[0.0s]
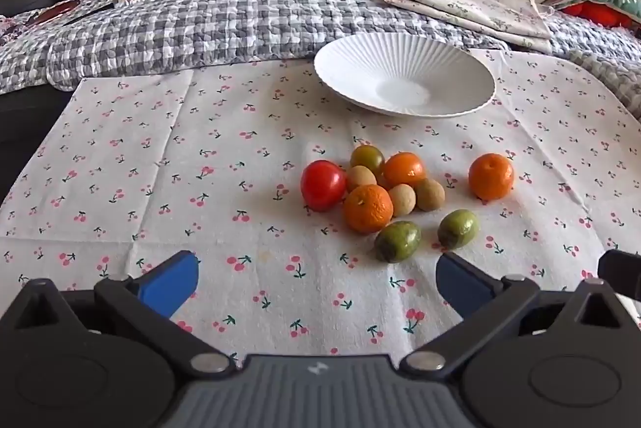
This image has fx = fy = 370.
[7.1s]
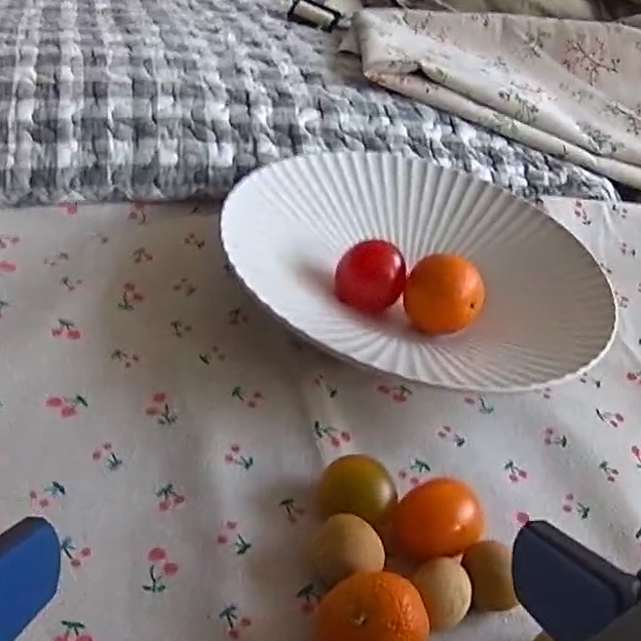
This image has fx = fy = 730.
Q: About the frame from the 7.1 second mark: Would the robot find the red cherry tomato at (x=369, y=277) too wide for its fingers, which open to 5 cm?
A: no
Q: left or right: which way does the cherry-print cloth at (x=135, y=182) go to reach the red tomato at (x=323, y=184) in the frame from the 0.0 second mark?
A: right
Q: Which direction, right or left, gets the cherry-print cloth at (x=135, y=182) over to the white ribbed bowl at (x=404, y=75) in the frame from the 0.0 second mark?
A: right
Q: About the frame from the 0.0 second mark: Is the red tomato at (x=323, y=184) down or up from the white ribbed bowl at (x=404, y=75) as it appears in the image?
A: down
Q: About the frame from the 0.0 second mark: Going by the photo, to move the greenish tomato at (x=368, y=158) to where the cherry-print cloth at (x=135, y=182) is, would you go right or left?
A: left
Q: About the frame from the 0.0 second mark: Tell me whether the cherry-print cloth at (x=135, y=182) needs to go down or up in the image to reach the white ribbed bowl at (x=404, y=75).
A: up
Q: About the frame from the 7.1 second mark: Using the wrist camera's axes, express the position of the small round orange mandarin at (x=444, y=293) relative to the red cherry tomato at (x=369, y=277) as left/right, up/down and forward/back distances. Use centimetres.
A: right by 3.7, down by 0.9 and back by 0.8
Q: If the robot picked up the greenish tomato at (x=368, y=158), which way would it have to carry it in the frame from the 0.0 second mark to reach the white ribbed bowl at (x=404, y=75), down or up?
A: up
